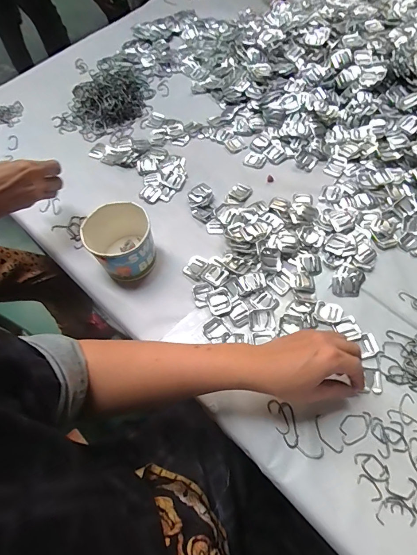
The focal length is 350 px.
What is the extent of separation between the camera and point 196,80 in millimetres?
761

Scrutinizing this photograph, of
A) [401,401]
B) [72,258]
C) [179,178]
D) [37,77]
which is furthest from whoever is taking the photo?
[37,77]

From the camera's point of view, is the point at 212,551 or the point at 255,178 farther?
the point at 255,178

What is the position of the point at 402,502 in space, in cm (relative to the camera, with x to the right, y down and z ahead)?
(20.2, 23.5, 34.7)

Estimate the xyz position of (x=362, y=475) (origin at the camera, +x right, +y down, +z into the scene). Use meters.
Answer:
(0.167, 0.215, 0.363)

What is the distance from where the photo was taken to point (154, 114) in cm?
71.1

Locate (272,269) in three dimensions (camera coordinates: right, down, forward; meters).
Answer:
(0.091, -0.010, 0.501)

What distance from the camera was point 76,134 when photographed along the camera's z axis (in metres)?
0.71

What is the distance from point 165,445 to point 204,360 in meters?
0.18

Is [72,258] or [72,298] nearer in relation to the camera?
[72,258]

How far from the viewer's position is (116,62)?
0.82m

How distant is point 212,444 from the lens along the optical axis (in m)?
0.47

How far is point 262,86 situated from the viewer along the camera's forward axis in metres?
0.69

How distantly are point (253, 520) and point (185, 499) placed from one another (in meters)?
0.73

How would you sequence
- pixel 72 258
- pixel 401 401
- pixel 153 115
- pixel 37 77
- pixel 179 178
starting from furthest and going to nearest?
pixel 37 77 > pixel 153 115 > pixel 179 178 > pixel 72 258 > pixel 401 401

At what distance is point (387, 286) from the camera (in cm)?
48.0

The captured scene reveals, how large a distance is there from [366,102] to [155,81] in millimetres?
425

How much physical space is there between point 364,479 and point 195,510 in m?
0.19

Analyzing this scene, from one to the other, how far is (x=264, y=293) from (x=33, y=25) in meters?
1.85

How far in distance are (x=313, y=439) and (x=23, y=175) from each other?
0.48 metres

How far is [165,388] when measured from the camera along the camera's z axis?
0.35 meters

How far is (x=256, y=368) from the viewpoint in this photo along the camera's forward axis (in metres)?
0.34

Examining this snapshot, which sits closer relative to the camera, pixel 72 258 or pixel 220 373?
pixel 220 373
